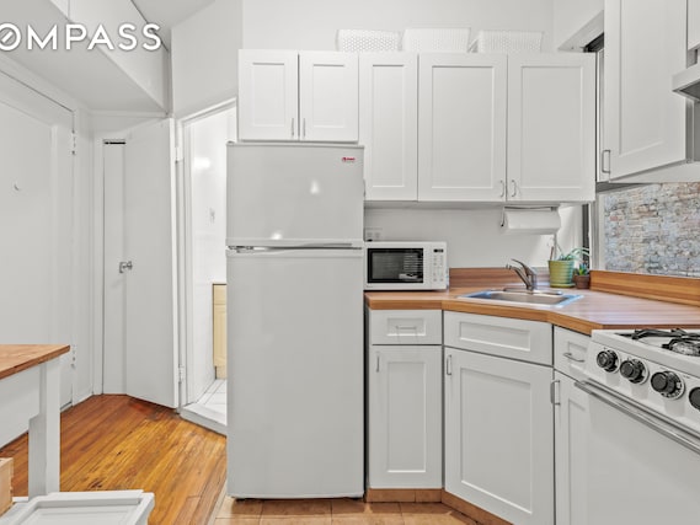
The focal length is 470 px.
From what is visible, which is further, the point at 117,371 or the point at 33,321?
the point at 117,371

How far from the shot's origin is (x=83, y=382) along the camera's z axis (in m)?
3.32

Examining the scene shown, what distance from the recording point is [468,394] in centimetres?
196

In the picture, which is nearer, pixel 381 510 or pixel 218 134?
pixel 381 510

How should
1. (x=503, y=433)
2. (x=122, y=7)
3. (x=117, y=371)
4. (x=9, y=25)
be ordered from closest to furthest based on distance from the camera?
(x=503, y=433) → (x=9, y=25) → (x=122, y=7) → (x=117, y=371)

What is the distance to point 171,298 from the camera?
313 centimetres

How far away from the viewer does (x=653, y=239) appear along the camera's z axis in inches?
89.6

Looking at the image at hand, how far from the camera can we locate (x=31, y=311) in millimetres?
2772

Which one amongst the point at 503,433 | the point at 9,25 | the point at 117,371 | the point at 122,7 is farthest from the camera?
the point at 117,371

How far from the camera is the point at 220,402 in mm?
3390

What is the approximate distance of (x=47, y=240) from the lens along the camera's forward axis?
9.61 feet

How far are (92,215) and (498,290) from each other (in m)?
2.88

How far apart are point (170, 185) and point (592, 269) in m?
2.68

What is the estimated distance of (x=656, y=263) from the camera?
2.24 meters

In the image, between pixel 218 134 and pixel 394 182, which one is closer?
pixel 394 182

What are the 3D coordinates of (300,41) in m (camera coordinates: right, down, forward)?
(-0.29, -1.30, 2.73)

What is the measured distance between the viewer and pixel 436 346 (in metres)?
2.06

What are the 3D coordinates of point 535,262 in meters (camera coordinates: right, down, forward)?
(1.12, 0.00, 2.85)

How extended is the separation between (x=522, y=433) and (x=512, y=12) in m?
2.40

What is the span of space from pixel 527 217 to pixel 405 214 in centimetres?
68

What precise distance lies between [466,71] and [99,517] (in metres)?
2.41

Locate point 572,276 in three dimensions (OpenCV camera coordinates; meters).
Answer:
(1.25, 0.08, 2.67)

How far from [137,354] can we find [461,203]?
248 cm
